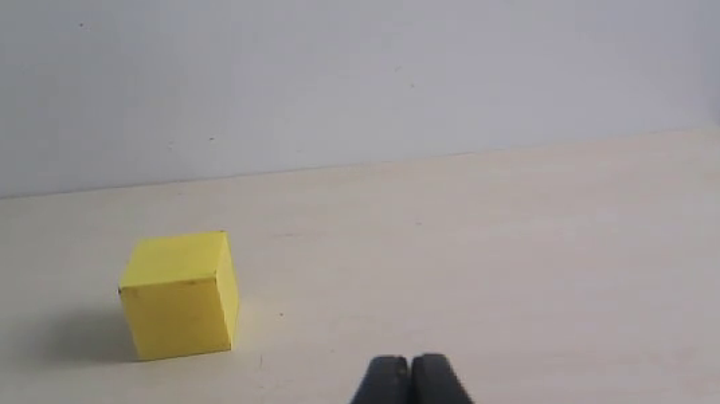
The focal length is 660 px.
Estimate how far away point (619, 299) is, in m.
0.418
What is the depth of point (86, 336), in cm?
41.5
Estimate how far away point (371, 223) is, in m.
0.519
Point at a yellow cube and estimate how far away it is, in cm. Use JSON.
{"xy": [180, 293], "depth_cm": 37.1}
